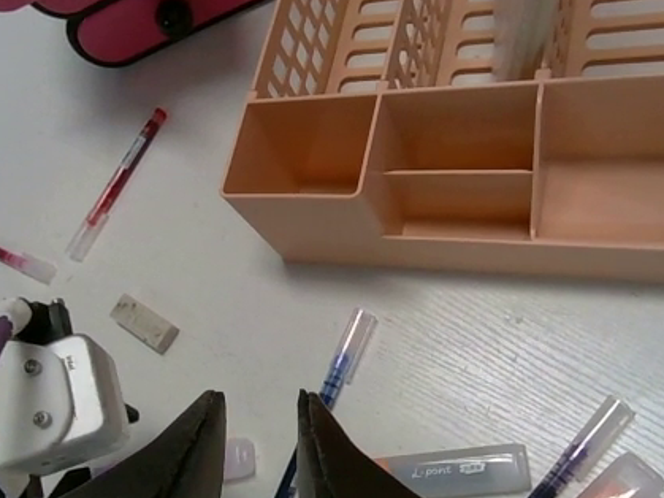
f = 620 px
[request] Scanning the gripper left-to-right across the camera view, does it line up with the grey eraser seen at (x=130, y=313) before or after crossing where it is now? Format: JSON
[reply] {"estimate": "before"}
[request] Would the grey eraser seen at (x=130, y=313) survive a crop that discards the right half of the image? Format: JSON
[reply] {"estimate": "yes"}
